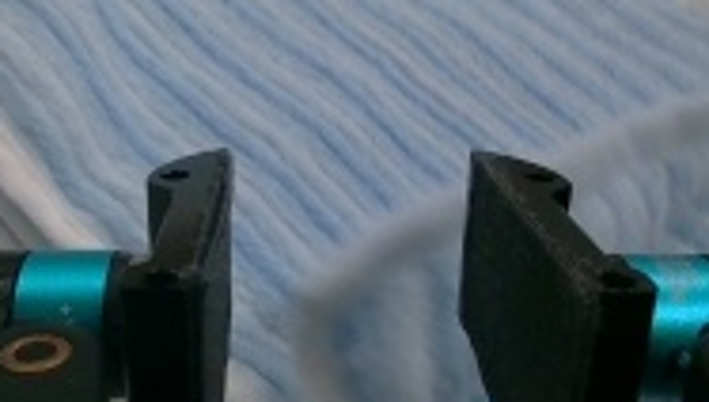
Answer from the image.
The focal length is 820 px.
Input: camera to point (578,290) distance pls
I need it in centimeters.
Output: 7.7
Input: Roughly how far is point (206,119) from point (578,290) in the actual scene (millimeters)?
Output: 124
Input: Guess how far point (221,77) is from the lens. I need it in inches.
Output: 7.8
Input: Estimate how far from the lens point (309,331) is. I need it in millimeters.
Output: 131
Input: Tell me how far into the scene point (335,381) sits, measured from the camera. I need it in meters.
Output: 0.127
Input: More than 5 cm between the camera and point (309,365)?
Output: yep
